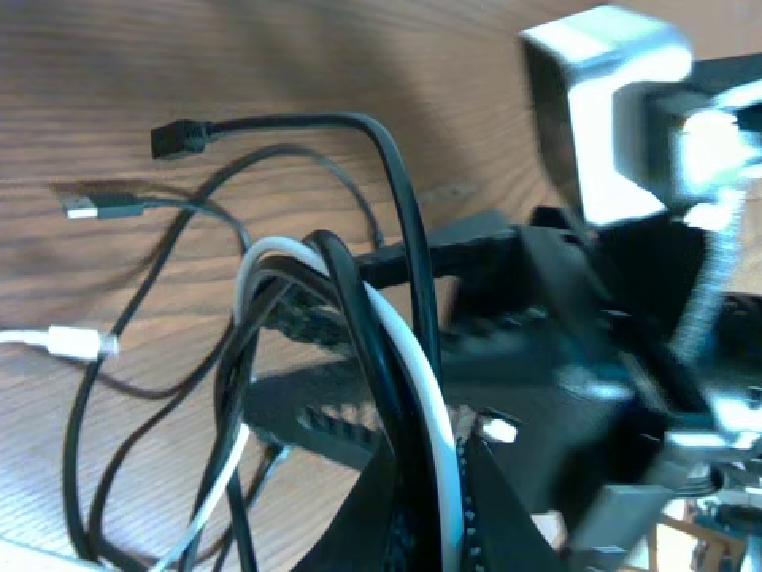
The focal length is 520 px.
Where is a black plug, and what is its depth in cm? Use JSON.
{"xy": [181, 135], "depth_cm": 28.6}
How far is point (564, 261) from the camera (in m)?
0.152
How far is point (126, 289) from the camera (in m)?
0.274
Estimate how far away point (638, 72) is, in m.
0.097
